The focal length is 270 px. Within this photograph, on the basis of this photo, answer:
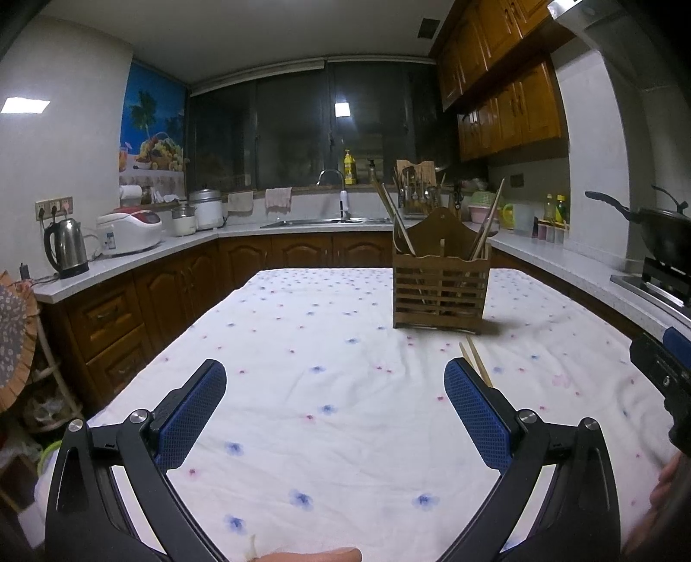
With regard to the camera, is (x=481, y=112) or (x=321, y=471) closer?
(x=321, y=471)

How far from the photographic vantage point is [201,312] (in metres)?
1.356

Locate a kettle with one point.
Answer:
(67,247)

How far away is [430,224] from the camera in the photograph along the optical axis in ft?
1.313

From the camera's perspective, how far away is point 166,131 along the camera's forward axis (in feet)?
5.440

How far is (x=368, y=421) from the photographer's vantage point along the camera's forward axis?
221mm

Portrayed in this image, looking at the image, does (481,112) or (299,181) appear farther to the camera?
(299,181)

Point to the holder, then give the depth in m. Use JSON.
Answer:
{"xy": [441, 290], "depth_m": 0.363}

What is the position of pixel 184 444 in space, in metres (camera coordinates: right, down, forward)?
(-0.049, 0.053, 0.066)

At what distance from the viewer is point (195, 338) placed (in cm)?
37.0

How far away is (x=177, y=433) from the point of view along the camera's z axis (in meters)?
0.064

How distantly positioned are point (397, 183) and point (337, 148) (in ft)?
2.079

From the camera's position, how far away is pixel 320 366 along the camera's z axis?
0.310 m

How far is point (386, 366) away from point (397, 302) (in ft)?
0.383

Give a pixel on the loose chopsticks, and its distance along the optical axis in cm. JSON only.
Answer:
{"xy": [477, 358], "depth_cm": 29.8}

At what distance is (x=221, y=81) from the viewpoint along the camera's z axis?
1770 mm

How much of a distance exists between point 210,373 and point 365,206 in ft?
6.251

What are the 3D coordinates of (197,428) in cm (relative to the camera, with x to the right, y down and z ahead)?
(-4.8, 5.1, 7.6)

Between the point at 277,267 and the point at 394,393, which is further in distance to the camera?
the point at 277,267

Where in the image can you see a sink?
(324, 222)

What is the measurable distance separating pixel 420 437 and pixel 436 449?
20 millimetres
